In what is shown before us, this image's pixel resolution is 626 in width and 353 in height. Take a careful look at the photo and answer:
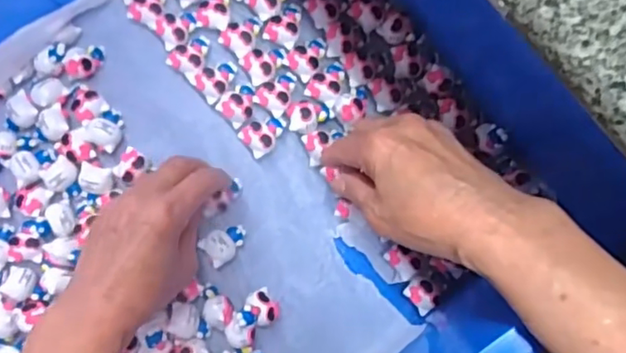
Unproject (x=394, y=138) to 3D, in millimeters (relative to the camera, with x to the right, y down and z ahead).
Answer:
(45, -21, 326)

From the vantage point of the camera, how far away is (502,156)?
44.2 cm

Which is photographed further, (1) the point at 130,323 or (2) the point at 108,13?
(2) the point at 108,13

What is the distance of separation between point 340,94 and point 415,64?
0.196ft

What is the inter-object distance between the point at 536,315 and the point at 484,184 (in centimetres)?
6.8

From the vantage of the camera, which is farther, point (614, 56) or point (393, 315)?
point (393, 315)

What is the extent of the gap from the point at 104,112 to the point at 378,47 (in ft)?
0.71

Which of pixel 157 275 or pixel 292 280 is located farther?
pixel 292 280

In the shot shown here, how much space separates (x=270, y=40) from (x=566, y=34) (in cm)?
28.0

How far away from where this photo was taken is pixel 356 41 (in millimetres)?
454

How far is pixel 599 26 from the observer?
0.693ft

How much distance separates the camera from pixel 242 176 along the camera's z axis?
1.503 ft

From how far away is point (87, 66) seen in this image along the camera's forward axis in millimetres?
457

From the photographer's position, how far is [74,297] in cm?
36.0

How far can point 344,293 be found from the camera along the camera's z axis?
455 millimetres

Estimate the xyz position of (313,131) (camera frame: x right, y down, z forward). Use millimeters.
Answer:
(0, -34, 443)

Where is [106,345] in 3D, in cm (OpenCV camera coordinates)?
(-12.1, 9.9, 34.7)

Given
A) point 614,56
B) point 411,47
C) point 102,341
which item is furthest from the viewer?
point 411,47

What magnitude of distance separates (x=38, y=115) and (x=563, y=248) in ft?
1.25

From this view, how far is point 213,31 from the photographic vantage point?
18.14 inches

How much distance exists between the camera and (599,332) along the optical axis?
0.26 m

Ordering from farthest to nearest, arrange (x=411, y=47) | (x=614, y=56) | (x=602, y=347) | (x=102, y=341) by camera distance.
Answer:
(x=411, y=47)
(x=102, y=341)
(x=602, y=347)
(x=614, y=56)

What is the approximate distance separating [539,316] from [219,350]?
0.838ft
